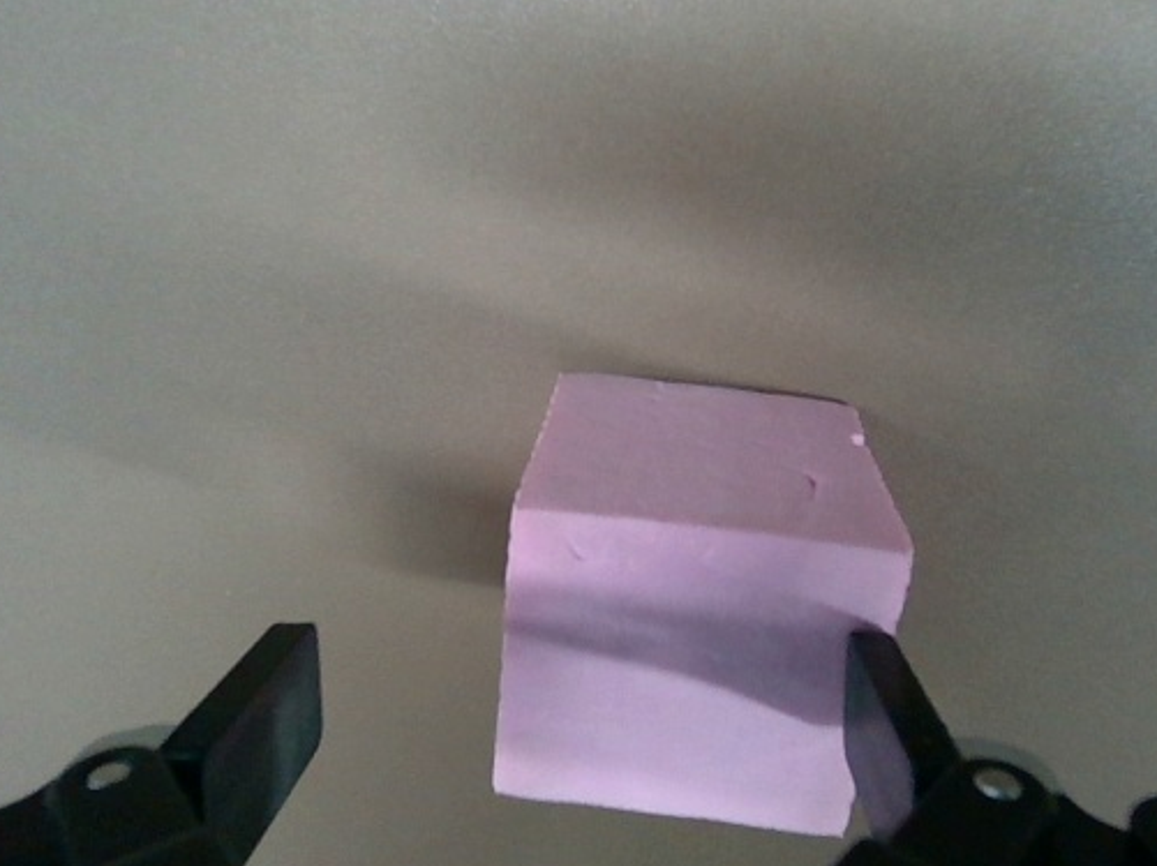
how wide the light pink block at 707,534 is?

Roughly 6.3 cm.

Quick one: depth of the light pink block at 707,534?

Around 14.2 cm.

